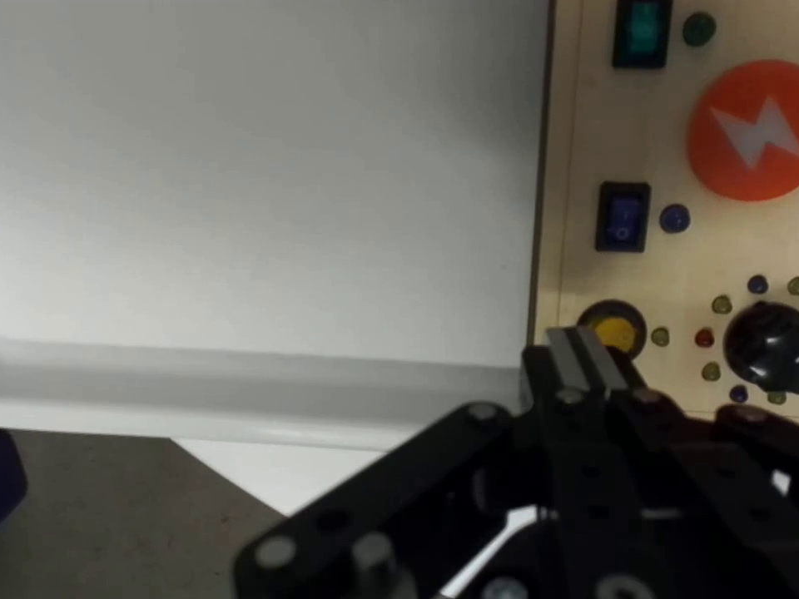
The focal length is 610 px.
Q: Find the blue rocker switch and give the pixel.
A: column 621, row 218
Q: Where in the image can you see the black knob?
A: column 773, row 344
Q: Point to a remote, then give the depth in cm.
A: not found
